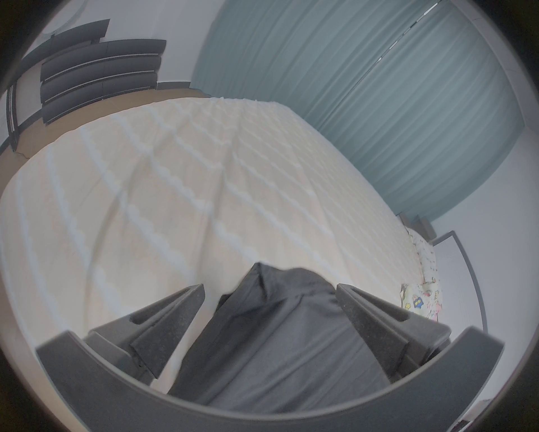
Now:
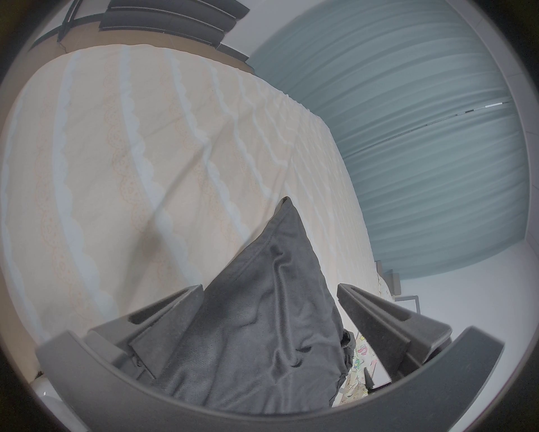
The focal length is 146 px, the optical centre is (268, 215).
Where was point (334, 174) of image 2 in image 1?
[307, 147]
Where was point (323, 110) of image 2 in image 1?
[278, 94]
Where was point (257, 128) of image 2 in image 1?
[180, 146]
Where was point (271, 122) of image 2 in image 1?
[199, 132]
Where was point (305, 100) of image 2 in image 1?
[258, 93]
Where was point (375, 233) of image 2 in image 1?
[385, 187]
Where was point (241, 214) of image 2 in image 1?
[170, 241]
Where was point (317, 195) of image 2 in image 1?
[283, 179]
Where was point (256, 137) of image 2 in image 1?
[181, 155]
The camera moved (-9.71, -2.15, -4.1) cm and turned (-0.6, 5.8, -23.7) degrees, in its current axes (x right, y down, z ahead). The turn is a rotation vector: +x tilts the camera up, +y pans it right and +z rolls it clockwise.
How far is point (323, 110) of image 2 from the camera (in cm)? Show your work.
In image 1: (278, 94)
Lens distortion: too large to triangulate
Depth by eye ≈ 119.7 cm
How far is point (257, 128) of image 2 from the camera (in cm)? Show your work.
In image 1: (180, 146)
Lens distortion: too large to triangulate
Depth by eye ≈ 25.5 cm
